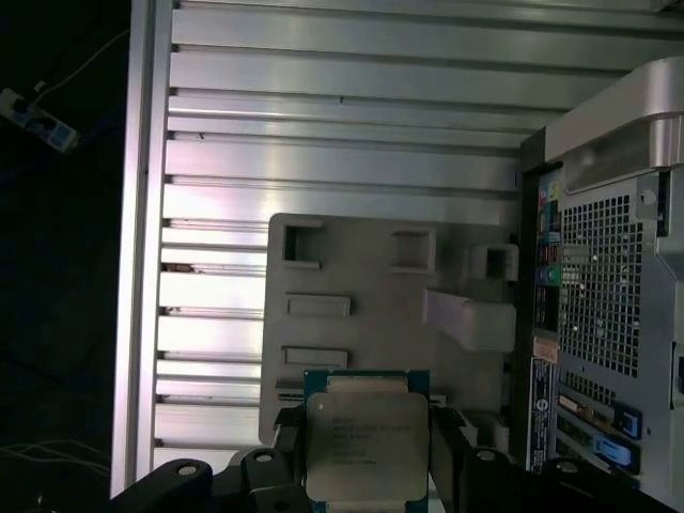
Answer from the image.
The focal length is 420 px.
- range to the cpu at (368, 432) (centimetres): 14.2
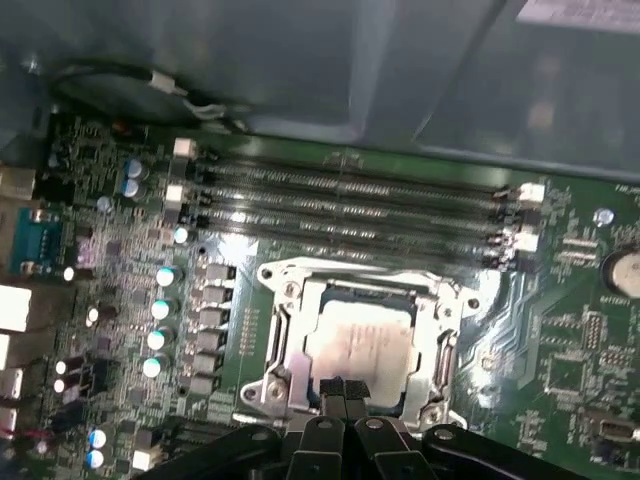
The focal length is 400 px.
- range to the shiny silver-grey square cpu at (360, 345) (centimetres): 17.4
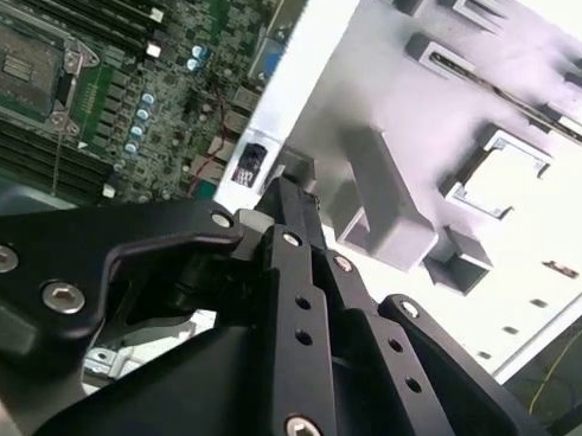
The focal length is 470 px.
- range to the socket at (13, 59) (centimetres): 31.2
